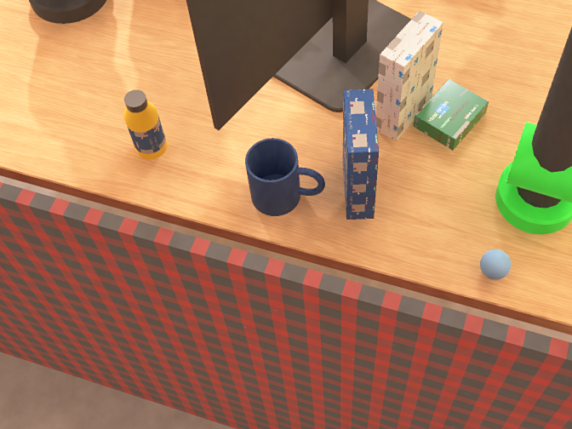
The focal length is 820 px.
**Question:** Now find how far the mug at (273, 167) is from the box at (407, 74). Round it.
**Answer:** 23cm

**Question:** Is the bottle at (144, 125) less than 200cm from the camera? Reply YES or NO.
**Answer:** YES

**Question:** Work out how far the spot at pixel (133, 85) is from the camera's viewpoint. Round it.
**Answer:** 128cm

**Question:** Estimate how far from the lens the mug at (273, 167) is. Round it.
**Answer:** 116cm

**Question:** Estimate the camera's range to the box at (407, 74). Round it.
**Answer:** 108cm

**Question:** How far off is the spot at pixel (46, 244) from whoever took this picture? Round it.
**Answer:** 109cm

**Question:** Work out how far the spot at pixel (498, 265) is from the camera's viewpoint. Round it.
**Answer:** 105cm

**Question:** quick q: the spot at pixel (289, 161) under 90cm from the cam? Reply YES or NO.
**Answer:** NO

